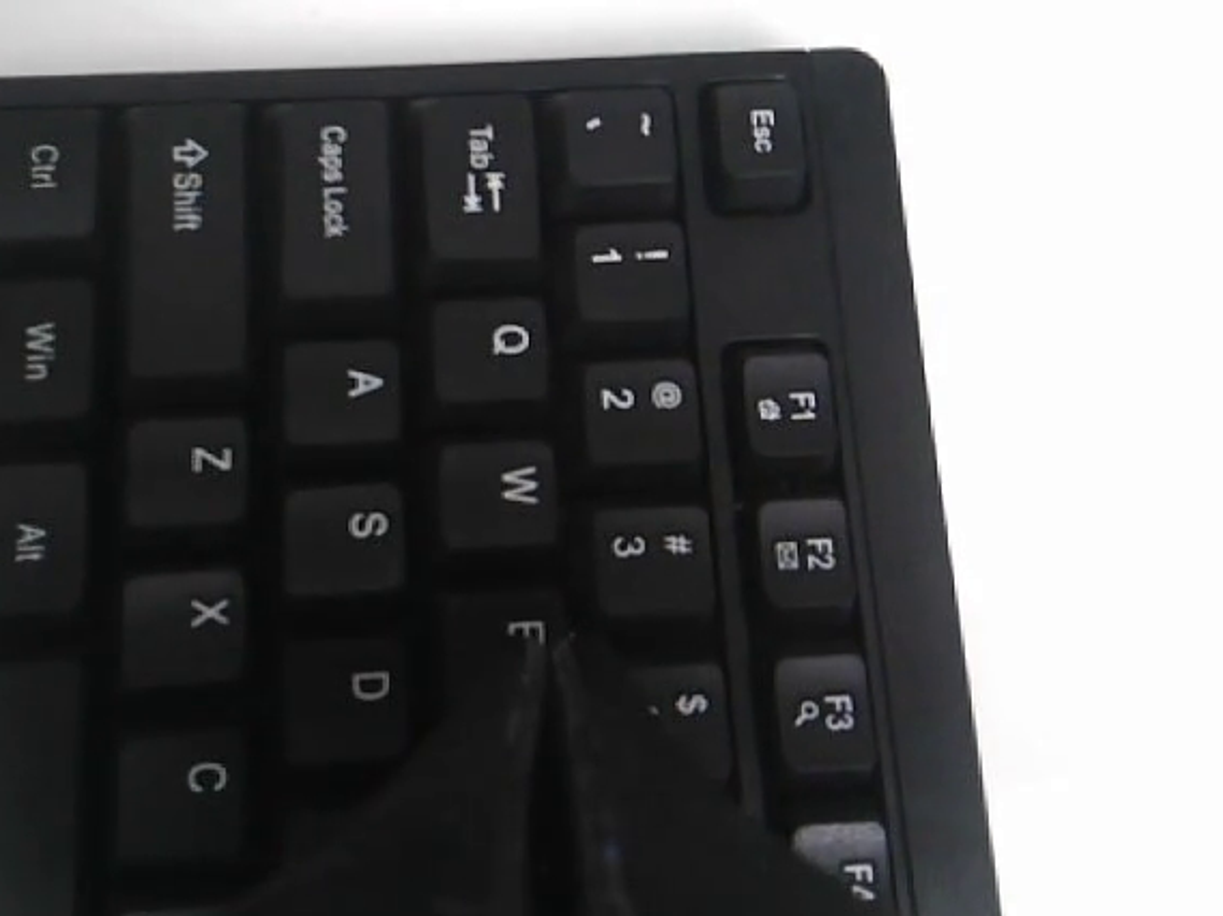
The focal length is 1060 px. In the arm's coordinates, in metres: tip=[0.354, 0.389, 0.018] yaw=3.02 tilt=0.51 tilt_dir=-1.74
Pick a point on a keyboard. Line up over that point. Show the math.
Keyboard: pixel (280, 396)
Spot straight below the gripper: (544, 767)
Offset right in the image ≈ -0.033 m
Offset up in the image ≈ 0.043 m
Image right, in the arm's axes = (cos(yaw), sin(yaw)) = (cos(3.02), sin(3.02)) = (-0.993, 0.121)
Image up, in the arm's axes = (-sin(yaw), cos(yaw)) = (-0.121, -0.993)
Move = offset right × image right + offset up × image up = -0.033 × (-0.993, 0.121) + 0.043 × (-0.121, -0.993) = (0.028, -0.047) m
Goal = tip + move = (0.354, 0.389) + (0.028, -0.047) = (0.382, 0.342) m
Distance to move = √(0.028² + (-0.047)²) = 0.055 m
Lined up to begin with (within 0.02 m)? 0.055 ≥ 0.02, so no
